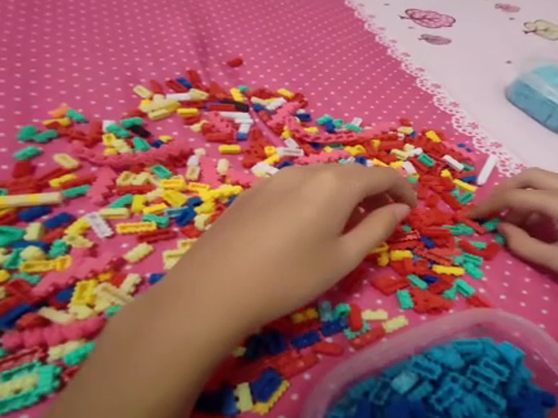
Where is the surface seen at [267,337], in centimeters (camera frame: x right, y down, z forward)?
(-0.4, 8.7, 21.9)

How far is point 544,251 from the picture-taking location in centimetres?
23.1

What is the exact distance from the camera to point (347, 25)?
0.470 metres

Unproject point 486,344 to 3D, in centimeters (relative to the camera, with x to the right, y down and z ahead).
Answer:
(10.4, 9.2, 19.1)

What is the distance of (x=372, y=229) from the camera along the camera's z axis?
0.649 feet

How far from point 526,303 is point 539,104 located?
0.281 m

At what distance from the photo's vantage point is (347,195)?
18.0 centimetres

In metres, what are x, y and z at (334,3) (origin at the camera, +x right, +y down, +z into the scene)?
(0.071, -0.355, 0.508)

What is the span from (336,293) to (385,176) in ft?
0.331

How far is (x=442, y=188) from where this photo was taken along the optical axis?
0.971 feet

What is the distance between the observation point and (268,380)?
202 mm

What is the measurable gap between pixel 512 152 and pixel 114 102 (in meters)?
0.335

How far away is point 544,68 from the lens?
0.362 m

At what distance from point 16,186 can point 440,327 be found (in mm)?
271

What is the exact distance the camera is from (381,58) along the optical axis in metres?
0.419

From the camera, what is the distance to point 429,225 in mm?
271
